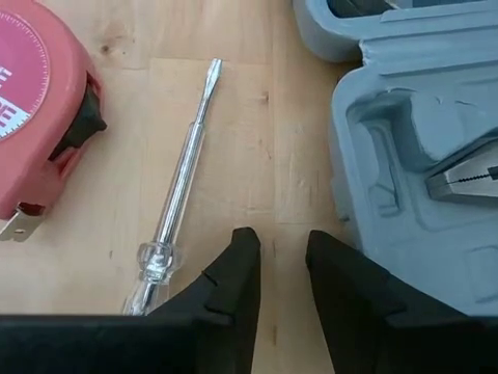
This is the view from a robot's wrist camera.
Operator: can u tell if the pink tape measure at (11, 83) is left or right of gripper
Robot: left
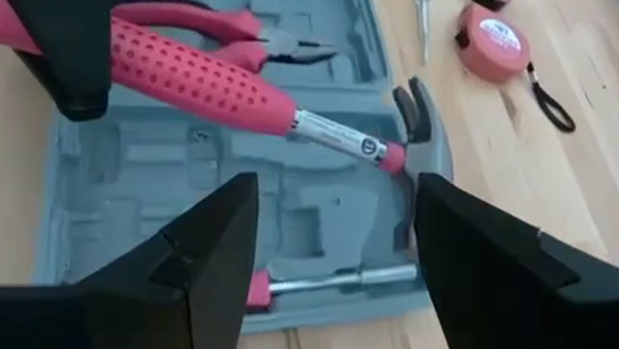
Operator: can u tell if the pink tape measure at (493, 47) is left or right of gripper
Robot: right
